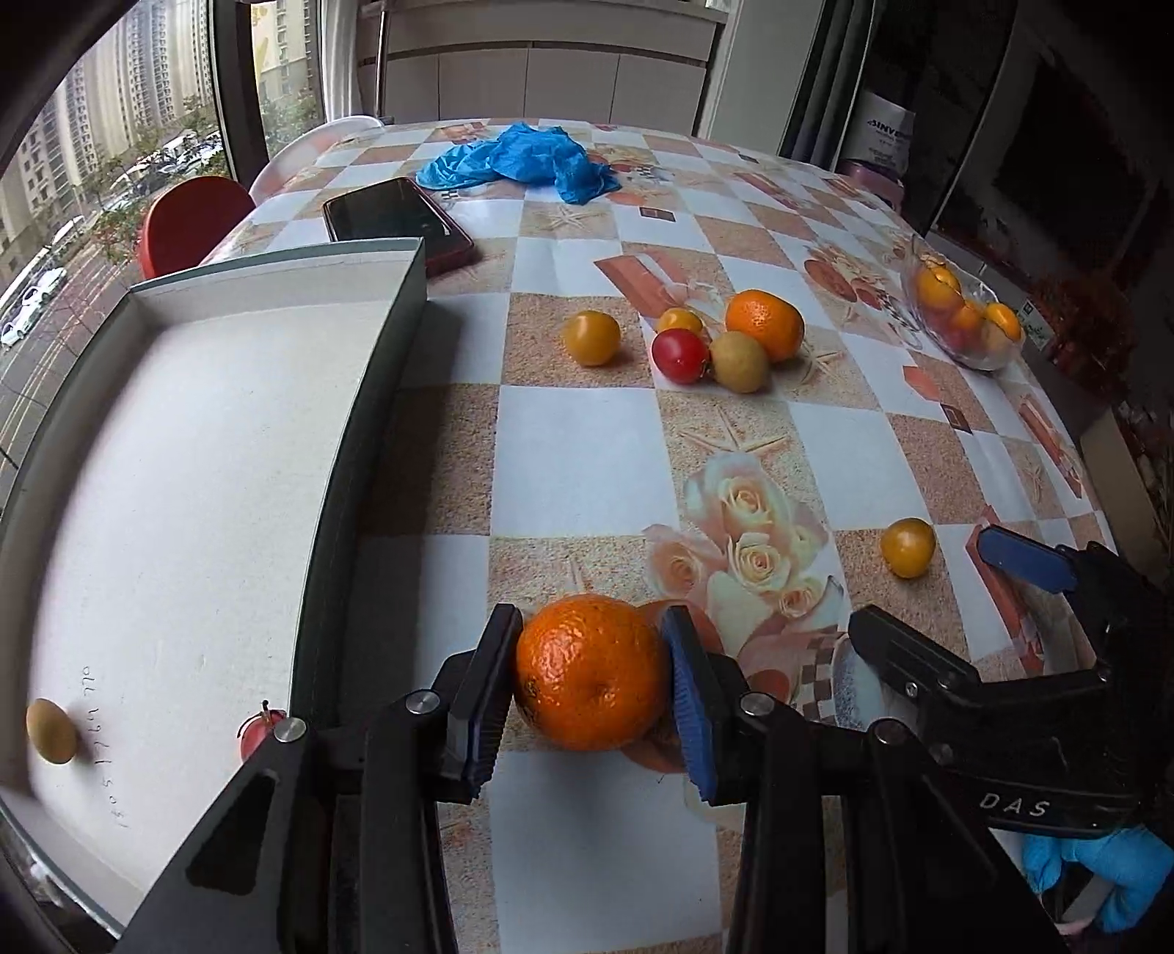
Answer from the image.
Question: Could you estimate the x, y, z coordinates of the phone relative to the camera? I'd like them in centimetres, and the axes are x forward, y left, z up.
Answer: [23.8, 14.0, 19.9]

